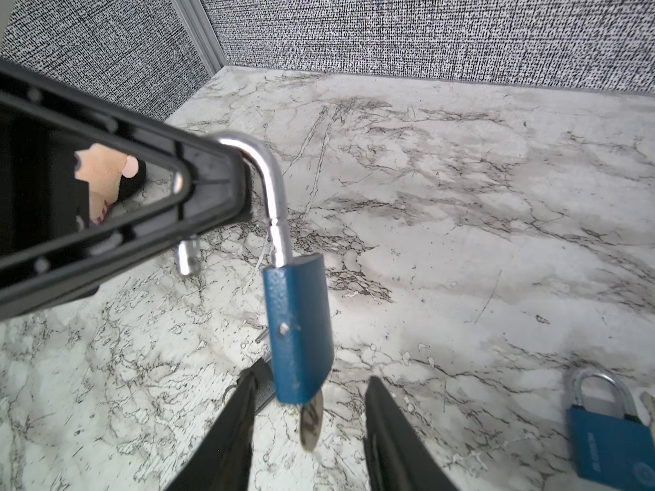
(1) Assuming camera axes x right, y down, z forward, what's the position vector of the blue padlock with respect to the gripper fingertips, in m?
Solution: -0.003, -0.027, -0.022
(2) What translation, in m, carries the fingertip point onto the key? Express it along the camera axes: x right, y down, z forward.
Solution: 0.001, 0.003, -0.009
